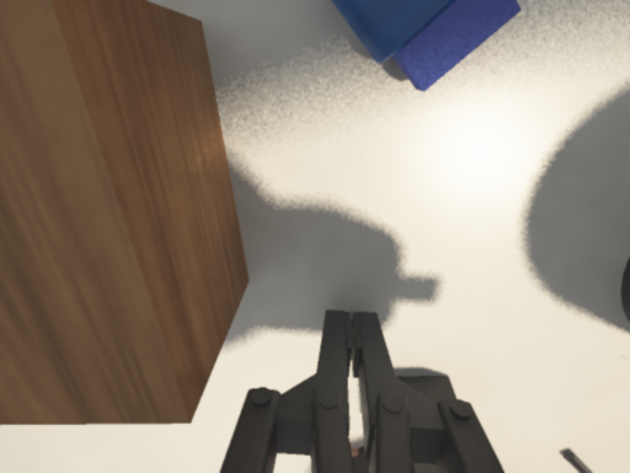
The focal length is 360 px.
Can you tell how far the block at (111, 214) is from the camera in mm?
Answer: The depth is 50 millimeters.
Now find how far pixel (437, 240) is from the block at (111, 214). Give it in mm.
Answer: roughly 85 millimeters
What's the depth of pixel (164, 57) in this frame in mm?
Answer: I'd estimate 65 millimeters.
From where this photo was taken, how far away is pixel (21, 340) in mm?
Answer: It's about 61 millimeters away.
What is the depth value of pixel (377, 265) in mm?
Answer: 110 millimeters, roughly.
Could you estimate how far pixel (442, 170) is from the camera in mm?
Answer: I'd estimate 96 millimeters.
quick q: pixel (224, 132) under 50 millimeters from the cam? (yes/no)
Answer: no
